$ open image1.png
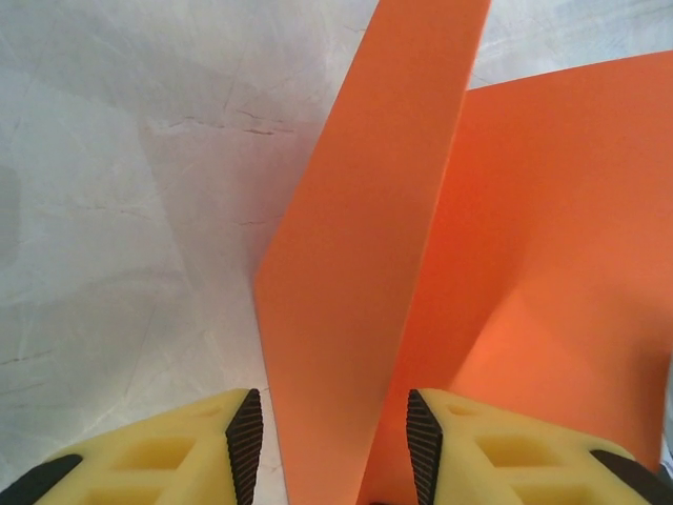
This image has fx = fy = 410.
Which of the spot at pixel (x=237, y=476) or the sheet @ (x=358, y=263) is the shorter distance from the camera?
spot at pixel (x=237, y=476)
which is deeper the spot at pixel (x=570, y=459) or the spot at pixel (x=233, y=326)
spot at pixel (x=233, y=326)
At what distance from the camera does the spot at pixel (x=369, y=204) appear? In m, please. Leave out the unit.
0.101
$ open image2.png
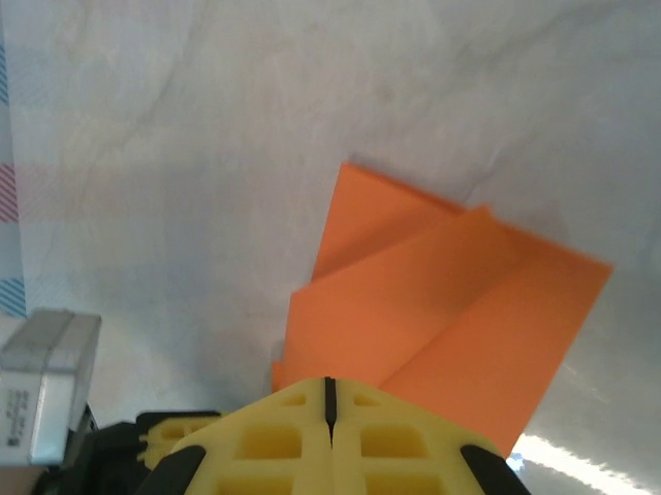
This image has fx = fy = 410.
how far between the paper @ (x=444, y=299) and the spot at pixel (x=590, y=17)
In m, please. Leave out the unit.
0.085
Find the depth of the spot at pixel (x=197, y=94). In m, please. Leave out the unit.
0.227
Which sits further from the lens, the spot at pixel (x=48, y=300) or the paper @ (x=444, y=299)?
spot at pixel (x=48, y=300)
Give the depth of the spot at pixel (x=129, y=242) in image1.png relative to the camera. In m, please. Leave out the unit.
0.101
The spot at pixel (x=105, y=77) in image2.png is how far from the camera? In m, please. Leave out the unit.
0.314
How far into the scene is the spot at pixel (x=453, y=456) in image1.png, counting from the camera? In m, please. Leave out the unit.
0.063
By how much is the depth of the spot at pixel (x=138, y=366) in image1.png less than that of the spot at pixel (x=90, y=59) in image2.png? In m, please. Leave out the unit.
0.228
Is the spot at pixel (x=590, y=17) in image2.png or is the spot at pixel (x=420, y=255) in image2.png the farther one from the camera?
spot at pixel (x=420, y=255) in image2.png
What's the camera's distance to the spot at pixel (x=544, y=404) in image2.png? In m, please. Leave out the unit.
0.117
